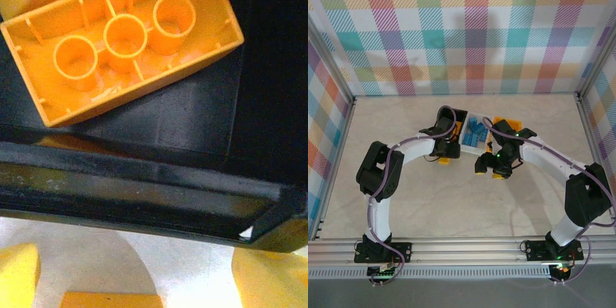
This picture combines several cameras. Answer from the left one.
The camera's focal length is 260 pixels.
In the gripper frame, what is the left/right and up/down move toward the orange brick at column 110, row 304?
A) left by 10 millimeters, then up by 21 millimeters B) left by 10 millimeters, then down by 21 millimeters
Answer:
B) left by 10 millimeters, then down by 21 millimeters
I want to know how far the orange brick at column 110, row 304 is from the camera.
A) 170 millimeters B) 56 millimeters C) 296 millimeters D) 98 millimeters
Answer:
D) 98 millimeters
